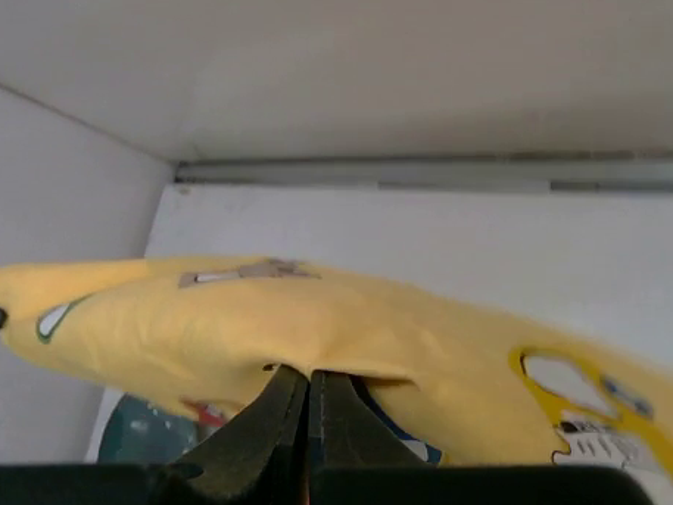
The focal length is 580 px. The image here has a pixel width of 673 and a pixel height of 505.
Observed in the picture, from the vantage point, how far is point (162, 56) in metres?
0.54

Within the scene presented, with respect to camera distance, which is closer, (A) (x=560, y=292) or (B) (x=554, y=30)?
(B) (x=554, y=30)

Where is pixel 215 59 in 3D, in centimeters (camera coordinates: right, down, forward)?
(-10.7, -17.0, 52.2)

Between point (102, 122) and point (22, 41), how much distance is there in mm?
204

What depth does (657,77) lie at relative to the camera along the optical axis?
1.261ft

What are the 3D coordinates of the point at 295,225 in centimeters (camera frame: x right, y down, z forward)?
(-4.7, -3.0, 67.2)

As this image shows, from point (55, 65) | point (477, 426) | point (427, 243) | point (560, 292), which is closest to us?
point (477, 426)

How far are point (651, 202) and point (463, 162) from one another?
0.17 m

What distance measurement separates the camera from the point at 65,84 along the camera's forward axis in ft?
2.24

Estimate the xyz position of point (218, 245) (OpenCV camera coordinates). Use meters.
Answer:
(-0.152, -0.009, 0.752)

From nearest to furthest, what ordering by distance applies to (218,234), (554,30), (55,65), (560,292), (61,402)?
(554,30), (560,292), (55,65), (218,234), (61,402)

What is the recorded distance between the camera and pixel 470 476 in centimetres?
3.3

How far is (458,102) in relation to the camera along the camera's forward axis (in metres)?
0.48

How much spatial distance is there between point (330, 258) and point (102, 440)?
409 mm

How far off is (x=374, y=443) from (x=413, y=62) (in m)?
0.40

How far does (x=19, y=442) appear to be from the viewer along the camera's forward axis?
80.3cm

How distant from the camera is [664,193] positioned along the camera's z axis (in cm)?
43.4

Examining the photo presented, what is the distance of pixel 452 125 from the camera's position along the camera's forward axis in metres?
0.52

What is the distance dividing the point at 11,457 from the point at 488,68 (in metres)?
0.80

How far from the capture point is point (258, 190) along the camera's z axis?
0.73 meters

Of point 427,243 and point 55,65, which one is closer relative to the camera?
point 427,243

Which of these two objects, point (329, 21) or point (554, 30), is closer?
point (554, 30)
